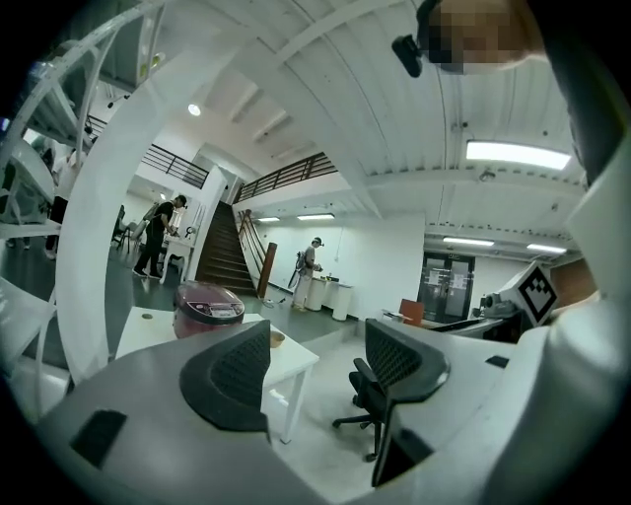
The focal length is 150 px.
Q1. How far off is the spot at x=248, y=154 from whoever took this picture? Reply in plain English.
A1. I'd estimate 6.15 m.

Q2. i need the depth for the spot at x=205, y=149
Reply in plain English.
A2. Close to 5.03 m.

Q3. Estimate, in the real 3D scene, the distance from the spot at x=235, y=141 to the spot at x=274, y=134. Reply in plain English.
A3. Somewhere around 1.95 m.

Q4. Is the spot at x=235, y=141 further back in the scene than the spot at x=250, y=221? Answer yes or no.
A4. Yes

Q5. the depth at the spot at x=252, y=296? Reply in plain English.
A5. Depth: 3.05 m.

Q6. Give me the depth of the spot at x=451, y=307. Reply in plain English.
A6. Its depth is about 3.81 m.

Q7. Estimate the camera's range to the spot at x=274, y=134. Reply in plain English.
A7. 5.55 m from the camera.

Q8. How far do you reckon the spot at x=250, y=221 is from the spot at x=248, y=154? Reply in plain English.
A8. 4.38 m

